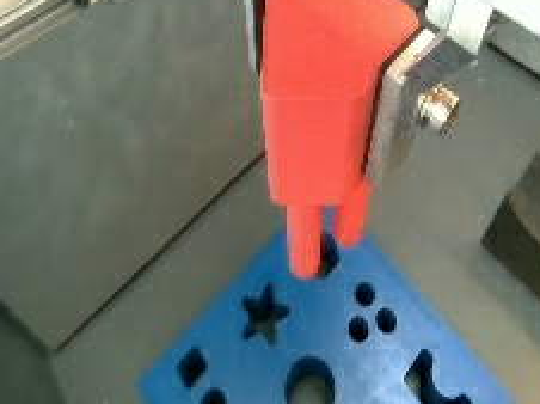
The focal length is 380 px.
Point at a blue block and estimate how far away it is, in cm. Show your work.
Pixel: (412, 402)
Edge pixels: (161, 357), (474, 357)
Span in the image = 474 - 161 = 313 px
Physical span ≈ 27.9 cm
Depth = focal length · physical span / span in the image = 380 · 27.9 / 313 = 33.9 cm
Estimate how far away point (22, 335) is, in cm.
37.7
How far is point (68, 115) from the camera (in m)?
0.368
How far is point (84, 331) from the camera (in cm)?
40.6
